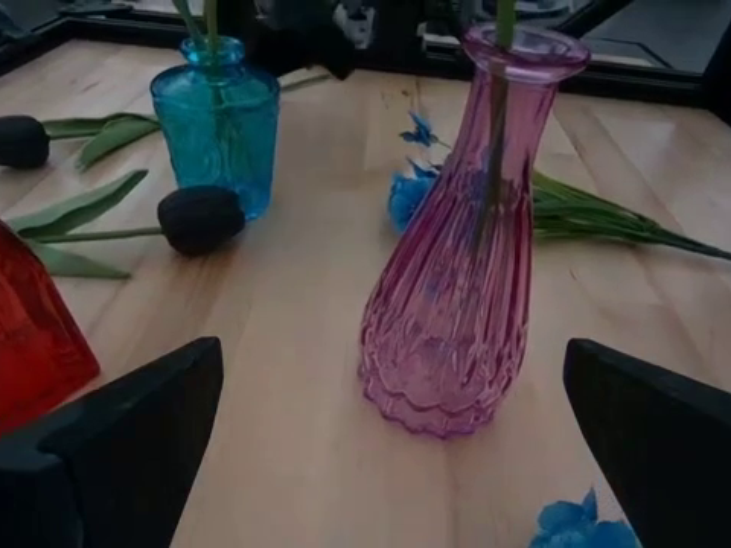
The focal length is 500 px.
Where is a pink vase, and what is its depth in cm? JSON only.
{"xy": [443, 321], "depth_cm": 17.4}
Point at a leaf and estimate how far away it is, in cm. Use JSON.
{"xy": [82, 207], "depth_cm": 26.5}
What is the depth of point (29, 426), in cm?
6.6
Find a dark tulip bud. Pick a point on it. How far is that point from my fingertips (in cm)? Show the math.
Where the fingertips would meet: pixel (403, 364), depth ≈ 11.0 cm
Dark tulip bud: pixel (8, 139), depth ≈ 31.4 cm
Forward = object depth - fingertip depth = 31.4 - 11.0 = 20.4 cm
Right of the fingertips ≈ -23.5 cm
Down from the fingertips ≈ -10.9 cm
Straight-line distance = √(forward² + right² + down²) = √(20.4² + (-23.5)² + (-10.9)²) = 33.0 cm
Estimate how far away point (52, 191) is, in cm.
31.5
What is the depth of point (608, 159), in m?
0.42
